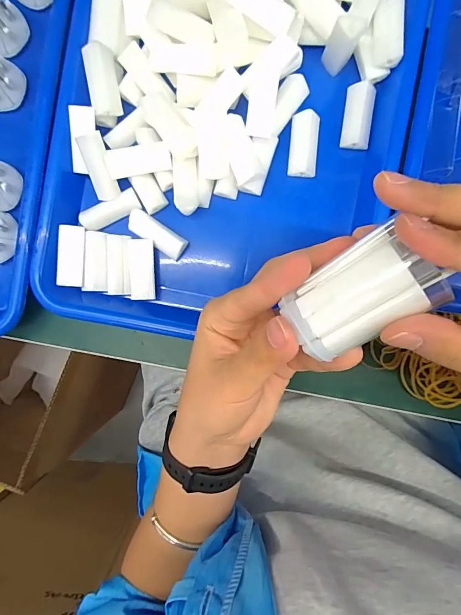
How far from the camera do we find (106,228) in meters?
0.296

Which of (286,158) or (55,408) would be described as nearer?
(286,158)

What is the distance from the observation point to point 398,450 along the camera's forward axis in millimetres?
328

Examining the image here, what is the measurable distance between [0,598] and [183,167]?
26.36 inches

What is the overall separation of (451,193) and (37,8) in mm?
330

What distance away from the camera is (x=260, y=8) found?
0.254m

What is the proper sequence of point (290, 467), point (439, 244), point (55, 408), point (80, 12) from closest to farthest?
point (439, 244)
point (80, 12)
point (290, 467)
point (55, 408)

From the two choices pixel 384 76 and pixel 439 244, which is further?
pixel 384 76

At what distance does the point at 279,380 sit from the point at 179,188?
150mm

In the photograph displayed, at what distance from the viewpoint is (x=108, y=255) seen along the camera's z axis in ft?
0.941

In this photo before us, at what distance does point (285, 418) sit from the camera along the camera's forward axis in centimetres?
41.3

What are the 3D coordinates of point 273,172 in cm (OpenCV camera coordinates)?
(3.3, -10.4, 29.3)

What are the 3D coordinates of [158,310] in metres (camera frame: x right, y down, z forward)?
(-0.057, 0.002, 0.304)

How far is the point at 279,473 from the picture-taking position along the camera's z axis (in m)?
0.361

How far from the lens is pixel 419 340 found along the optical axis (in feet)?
0.509

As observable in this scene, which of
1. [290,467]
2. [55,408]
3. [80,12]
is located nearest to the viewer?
[80,12]

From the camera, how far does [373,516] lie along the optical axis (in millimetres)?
284

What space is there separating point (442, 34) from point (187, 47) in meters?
0.178

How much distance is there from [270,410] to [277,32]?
0.253 metres

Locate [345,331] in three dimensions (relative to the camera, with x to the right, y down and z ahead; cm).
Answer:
(4.9, 1.0, 16.3)

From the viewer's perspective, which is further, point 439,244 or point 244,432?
point 244,432

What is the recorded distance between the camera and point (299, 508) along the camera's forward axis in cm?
32.7

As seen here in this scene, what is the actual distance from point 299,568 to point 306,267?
0.173 metres
